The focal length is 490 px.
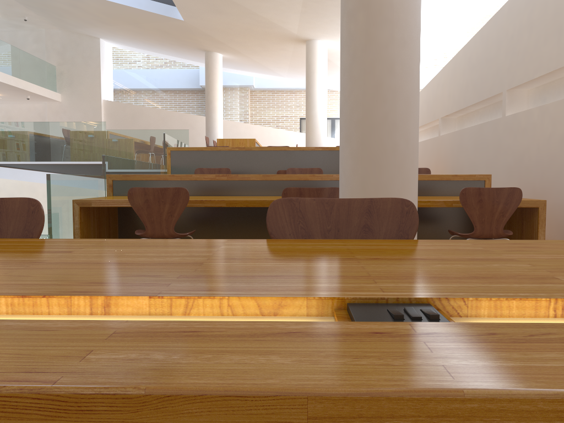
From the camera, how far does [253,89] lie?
13961 mm

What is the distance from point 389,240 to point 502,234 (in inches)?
94.2

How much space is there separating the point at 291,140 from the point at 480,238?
10.9 m

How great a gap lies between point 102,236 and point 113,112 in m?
11.1

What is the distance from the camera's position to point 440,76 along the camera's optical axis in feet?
23.5

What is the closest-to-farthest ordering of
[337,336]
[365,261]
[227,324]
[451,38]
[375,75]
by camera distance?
[337,336]
[227,324]
[365,261]
[375,75]
[451,38]

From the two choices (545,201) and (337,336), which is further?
(545,201)

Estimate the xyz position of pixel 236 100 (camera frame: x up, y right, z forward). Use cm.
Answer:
(318, -132, 1400)

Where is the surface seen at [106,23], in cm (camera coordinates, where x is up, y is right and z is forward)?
(436, -408, 1135)

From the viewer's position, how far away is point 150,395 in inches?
11.8

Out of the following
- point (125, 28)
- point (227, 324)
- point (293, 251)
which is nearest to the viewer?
point (227, 324)

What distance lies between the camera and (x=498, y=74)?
5.13 m

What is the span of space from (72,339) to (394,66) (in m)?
2.35

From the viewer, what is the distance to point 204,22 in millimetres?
9248

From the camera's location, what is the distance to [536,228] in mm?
3289

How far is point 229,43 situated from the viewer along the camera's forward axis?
10.6 meters

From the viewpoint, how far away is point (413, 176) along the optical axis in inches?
101

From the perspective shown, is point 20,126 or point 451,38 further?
point 20,126

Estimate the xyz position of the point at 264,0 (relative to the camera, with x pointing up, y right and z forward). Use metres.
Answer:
(3.22, -0.27, 7.45)

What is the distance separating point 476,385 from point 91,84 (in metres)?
14.9

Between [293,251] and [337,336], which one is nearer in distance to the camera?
[337,336]

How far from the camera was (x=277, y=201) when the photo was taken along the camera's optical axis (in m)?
1.26

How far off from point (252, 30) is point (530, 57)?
6002 mm
